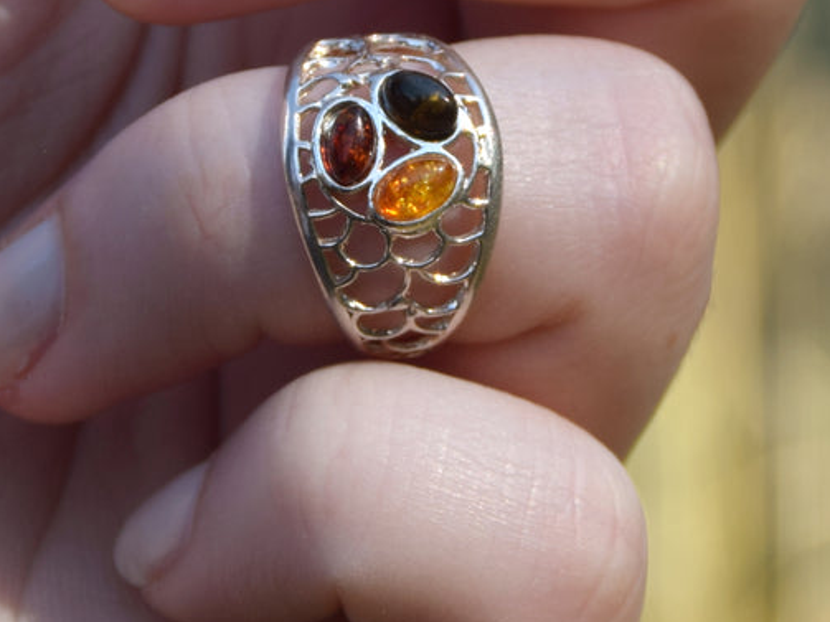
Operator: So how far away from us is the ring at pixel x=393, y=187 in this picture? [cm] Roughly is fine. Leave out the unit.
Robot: 16
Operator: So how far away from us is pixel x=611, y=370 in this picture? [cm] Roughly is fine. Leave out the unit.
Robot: 18
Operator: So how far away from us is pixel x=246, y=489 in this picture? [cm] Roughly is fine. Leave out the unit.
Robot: 17
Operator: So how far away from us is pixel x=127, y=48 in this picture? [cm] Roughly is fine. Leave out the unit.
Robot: 20
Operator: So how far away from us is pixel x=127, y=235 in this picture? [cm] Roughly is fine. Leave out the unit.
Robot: 17
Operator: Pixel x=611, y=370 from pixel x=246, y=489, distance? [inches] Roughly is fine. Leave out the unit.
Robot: 1
